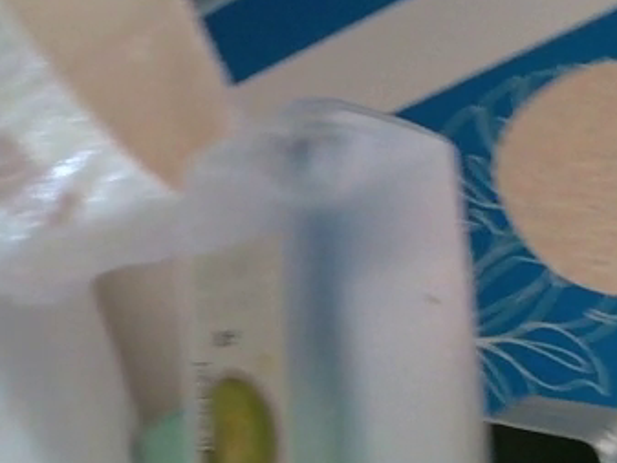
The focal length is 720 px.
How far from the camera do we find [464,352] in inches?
6.30

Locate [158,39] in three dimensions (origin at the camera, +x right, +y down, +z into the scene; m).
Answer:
(-0.092, -0.117, 0.447)

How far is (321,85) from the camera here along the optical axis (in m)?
0.83

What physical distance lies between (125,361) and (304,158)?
2.271ft

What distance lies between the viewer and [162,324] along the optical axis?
33.08 inches

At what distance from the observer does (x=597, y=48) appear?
0.76 metres

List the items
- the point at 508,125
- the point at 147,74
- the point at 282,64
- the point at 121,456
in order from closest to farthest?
the point at 147,74 < the point at 121,456 < the point at 508,125 < the point at 282,64

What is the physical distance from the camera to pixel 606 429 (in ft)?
0.63

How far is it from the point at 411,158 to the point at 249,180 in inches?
1.48

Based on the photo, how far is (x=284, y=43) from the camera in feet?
2.76

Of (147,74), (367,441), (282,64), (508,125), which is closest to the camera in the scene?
(367,441)

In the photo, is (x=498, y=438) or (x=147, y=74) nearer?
(x=498, y=438)

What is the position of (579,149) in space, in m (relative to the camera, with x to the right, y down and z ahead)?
(0.277, -0.083, 0.754)

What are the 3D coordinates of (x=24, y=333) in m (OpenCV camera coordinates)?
(-0.261, 0.094, 0.647)

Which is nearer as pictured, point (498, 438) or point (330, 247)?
point (330, 247)

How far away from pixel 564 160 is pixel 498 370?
227 millimetres

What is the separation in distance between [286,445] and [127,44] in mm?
361

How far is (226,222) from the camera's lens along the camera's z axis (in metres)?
0.16

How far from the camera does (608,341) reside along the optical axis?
28.52 inches

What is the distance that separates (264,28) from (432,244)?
0.73 meters

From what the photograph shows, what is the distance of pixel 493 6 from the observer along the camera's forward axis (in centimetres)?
79.0

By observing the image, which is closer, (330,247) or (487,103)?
(330,247)

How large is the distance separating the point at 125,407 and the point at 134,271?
0.567ft
